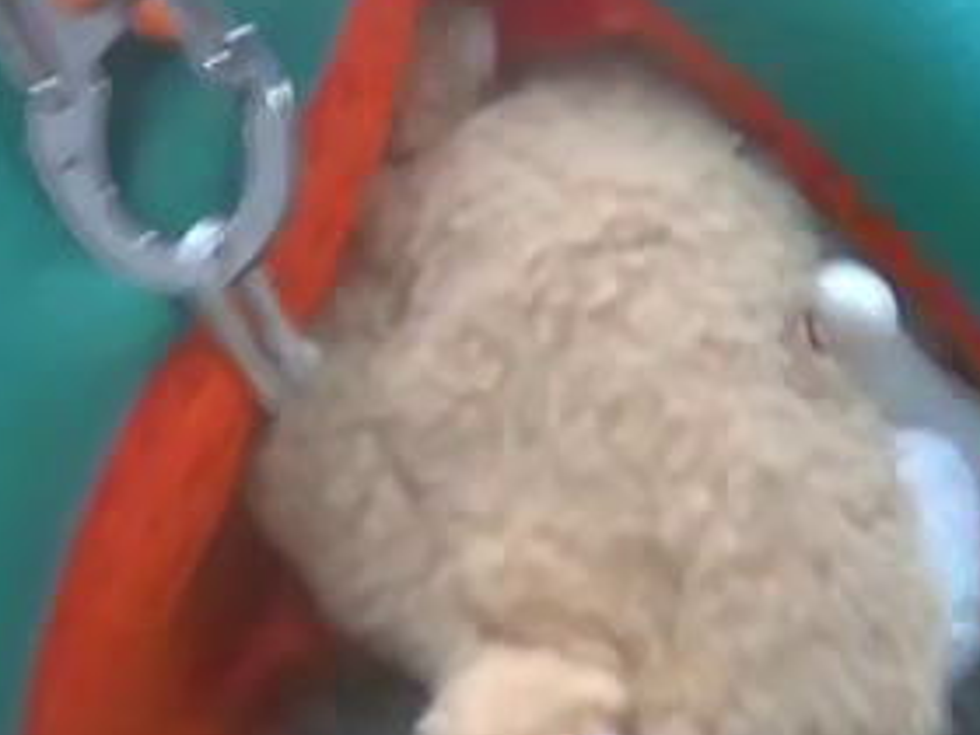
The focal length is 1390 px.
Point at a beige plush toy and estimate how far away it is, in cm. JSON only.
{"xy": [579, 477], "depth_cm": 7.5}
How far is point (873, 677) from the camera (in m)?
0.073
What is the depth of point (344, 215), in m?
0.078
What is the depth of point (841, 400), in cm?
7.8
